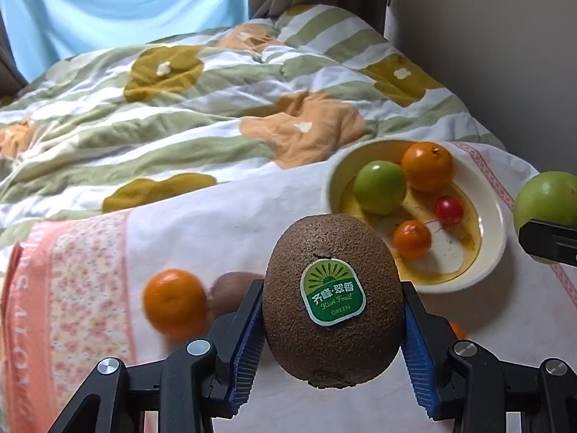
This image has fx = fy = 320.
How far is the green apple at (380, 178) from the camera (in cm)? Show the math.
Real size ≈ 5.2 cm
Edge pixels: (375, 213), (384, 160)
Apparent size = sqrt((384 - 375)^2 + (213 - 160)^2) = 54 px
Distance from the camera = focal length * real size / apparent size = 320 * 5.2 / 54 = 30.8 cm
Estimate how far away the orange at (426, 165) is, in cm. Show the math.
Real size ≈ 5.5 cm
Edge pixels: (426, 142), (426, 192)
Apparent size = 192 - 142 = 50 px
Distance from the camera = focal length * real size / apparent size = 320 * 5.5 / 50 = 35.2 cm
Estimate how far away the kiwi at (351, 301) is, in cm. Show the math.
Real size ≈ 4.5 cm
Edge pixels: (263, 301), (402, 301)
Apparent size = 402 - 263 = 139 px
Distance from the camera = focal length * real size / apparent size = 320 * 4.5 / 139 = 10.4 cm
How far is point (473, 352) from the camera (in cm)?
7.3
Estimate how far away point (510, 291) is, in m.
0.290
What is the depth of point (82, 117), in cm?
63.4
